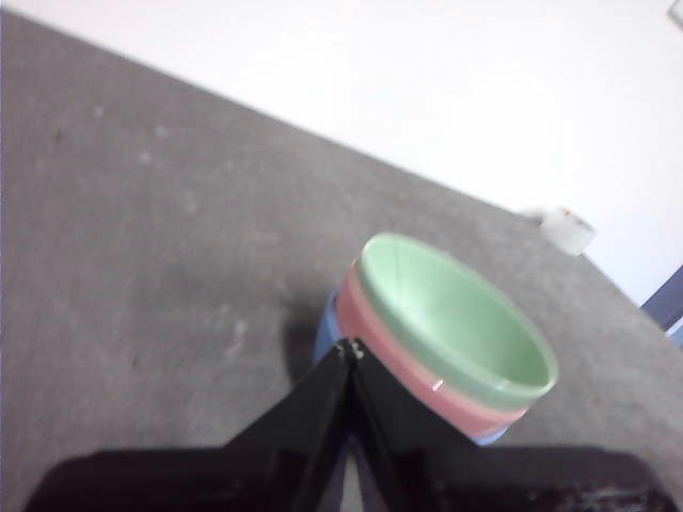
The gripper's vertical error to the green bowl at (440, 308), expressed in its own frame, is 10.7 cm down.
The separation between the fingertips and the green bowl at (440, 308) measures 27.5 cm.
